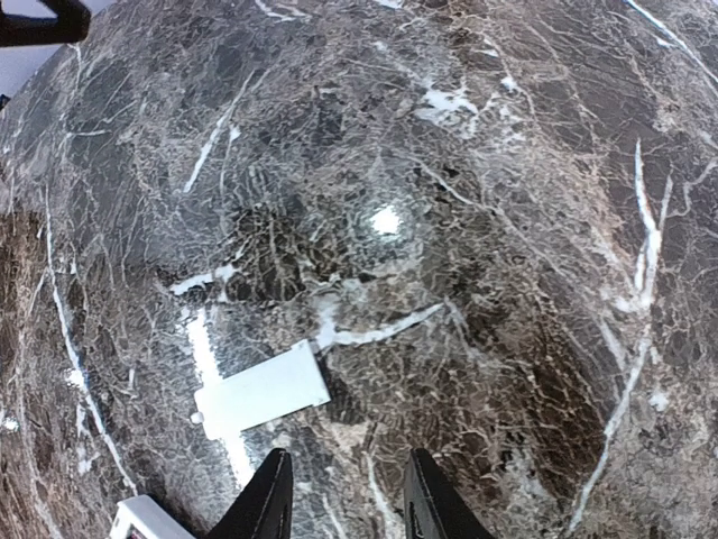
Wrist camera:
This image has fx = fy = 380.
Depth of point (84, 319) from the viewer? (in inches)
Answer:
Approximately 7.7 in.
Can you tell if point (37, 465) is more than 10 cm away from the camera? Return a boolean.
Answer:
true
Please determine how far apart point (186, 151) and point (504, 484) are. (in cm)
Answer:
They're about 22.8 cm apart.
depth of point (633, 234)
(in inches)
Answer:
Close to 5.1 in.
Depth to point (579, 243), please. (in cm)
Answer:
Looks like 13.5 cm.
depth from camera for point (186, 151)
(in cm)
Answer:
Somewhere near 20.3 cm.
